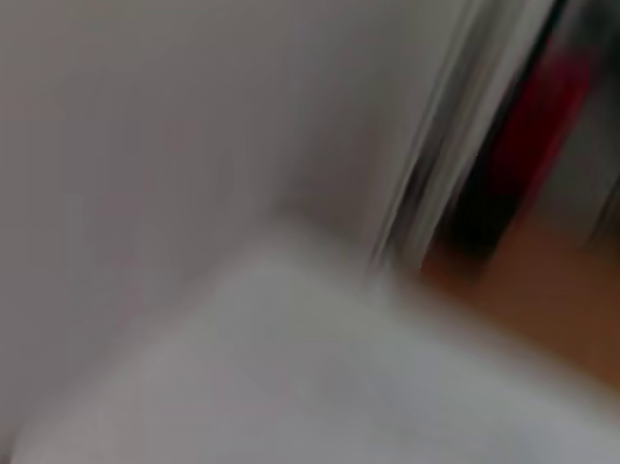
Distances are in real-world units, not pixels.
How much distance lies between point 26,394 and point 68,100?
20.6cm

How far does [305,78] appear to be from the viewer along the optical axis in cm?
67.6

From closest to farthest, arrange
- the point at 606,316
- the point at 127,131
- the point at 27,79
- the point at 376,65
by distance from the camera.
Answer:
1. the point at 27,79
2. the point at 127,131
3. the point at 376,65
4. the point at 606,316

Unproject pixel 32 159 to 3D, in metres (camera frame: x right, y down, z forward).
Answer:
(-0.149, -0.039, 0.380)

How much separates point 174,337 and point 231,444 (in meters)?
0.116

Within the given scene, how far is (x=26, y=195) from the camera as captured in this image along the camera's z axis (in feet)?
1.276

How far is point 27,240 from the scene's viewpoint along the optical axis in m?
0.407

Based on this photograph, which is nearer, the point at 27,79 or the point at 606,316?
the point at 27,79

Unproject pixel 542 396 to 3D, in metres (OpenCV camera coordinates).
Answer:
(0.207, 0.148, 0.645)

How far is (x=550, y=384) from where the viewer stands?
0.661 meters

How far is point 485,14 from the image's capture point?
3.101 ft

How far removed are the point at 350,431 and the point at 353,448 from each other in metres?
0.016

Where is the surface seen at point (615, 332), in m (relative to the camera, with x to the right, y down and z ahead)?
(0.756, 0.252, 1.803)

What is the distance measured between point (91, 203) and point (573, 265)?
182.6 cm

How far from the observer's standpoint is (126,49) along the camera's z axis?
0.409m

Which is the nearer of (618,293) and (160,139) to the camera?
(160,139)

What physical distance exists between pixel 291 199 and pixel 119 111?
0.380 m

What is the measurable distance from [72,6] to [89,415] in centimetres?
28.8

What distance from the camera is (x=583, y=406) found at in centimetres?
64.6

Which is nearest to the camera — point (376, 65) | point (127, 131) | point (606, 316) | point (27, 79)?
point (27, 79)

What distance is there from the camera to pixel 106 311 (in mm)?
525

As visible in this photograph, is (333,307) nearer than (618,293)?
Yes

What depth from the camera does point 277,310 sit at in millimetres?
656
